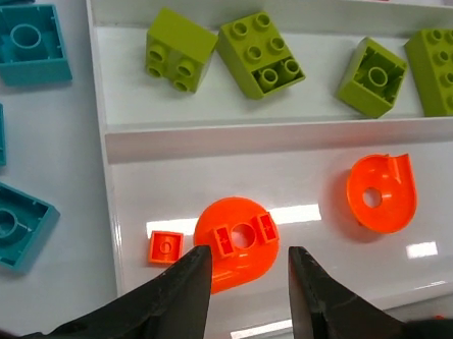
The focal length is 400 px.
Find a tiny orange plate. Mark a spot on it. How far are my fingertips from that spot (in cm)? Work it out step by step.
Where the fingertips would meet: pixel (254, 254), depth ≈ 14.9 cm
Tiny orange plate: pixel (163, 247), depth ≈ 20.1 cm
Forward = object depth − fingertip depth = 20.1 − 14.9 = 5.2 cm
Right of the fingertips ≈ -4.8 cm
Down from the fingertips ≈ 0.2 cm
Total distance = √(forward² + right² + down²) = √(5.2² + (-4.8)² + 0.2²) = 7.1 cm
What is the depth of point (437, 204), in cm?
26.7
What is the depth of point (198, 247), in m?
0.143
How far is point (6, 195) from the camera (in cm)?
17.5
